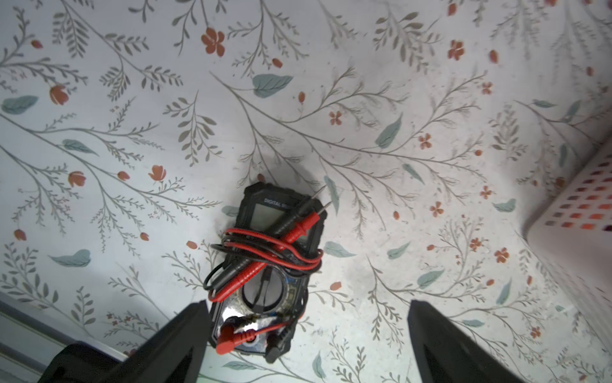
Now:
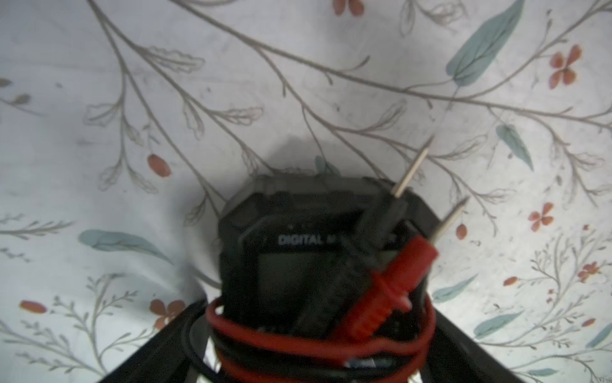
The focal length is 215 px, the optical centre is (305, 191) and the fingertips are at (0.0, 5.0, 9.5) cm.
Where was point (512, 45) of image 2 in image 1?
[400, 133]
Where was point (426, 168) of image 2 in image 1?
[373, 182]
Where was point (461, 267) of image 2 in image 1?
[400, 236]
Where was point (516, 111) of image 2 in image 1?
[409, 158]
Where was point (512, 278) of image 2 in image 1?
[431, 245]
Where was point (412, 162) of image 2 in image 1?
[366, 179]
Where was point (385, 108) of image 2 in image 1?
[352, 156]
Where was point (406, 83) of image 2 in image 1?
[359, 147]
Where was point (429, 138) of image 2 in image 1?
[373, 169]
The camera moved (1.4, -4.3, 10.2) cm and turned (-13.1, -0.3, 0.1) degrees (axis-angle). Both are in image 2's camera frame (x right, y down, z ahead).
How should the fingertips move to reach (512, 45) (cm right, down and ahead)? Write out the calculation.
In image 1: (400, 133)
Lens distortion: small
Corrected for the turn = (400, 133) rotated by (13.1, 0.3, -0.1) degrees = (410, 75)
Shift in x = 410 − 512 = -102 px
Pixels from centre = 410 − 305 = 105 px
Depth = (focal length × move right − pixels from centre × move ahead) / shift = (215 × 1.4 − 105 × 10.2) / (-102) = (301 − 1071) / (-102) = -770 / (-102) = 7.5 cm
Right of the camera ≈ 7.3 cm
Down from the camera ≈ -4.8 cm
Offset = (right, down, depth) − fingertips = (7.3, -4.8, 7.5) − (0.0, 5.0, 9.5) = (7.3, -9.8, -2.0) cm
Between the fingers? no
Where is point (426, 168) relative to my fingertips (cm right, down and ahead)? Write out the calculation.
In image 1: (373, 182)
Lens distortion: small
Corrected for the turn = (373, 182) rotated by (13.1, 0.3, -0.1) degrees = (377, 131)
Shift in x = 377 − 426 = -49 px
Pixels from centre = 377 − 305 = 72 px
Depth = (focal length × move right − pixels from centre × move ahead) / shift = (215 × 1.4 − 72 × 10.2) / (-49) = (301 − 734.4) / (-49) = -433.4 / (-49) = 8.8 cm
Right of the camera = (x − centre x) × depth / focal length = (426 − 305) × 8.8 / 215 = 5.0 cm
Down from the camera = (y − centre y) × depth / focal length = (168 − 191) × 8.8 / 215 = -0.9 cm
Offset = (right, down, depth) − fingertips = (5.0, -0.9, 8.8) − (0.0, 5.0, 9.5) = (5.0, -5.9, -0.7) cm
Between the fingers? no
